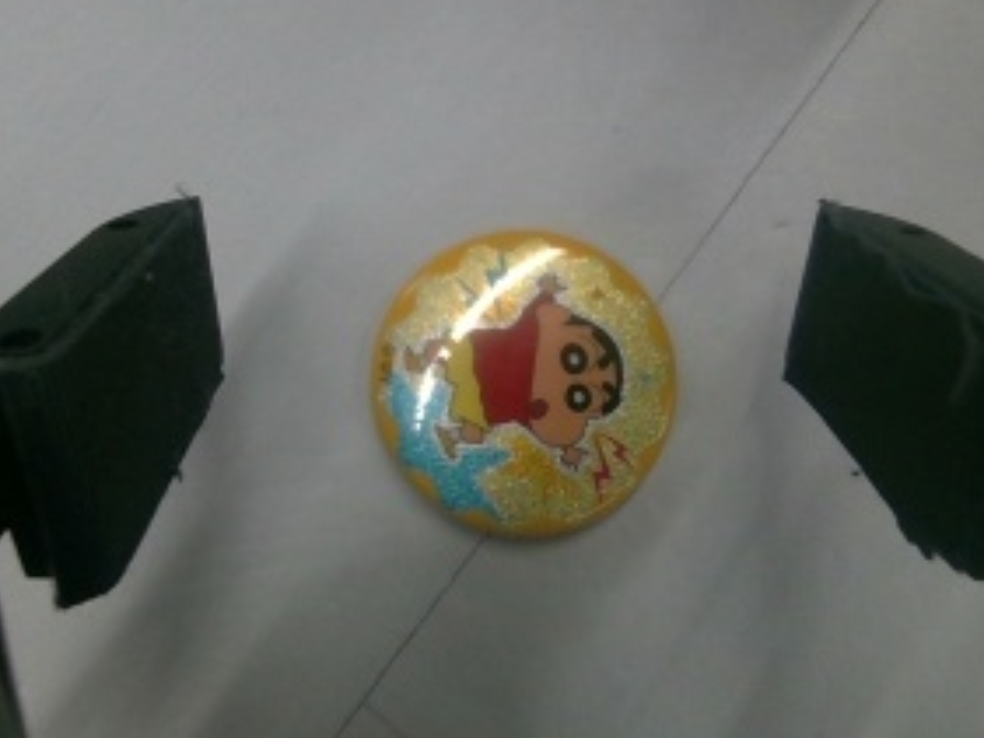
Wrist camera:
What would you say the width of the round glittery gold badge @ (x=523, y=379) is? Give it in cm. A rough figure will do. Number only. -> 4
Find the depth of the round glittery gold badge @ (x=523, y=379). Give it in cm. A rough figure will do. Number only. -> 11
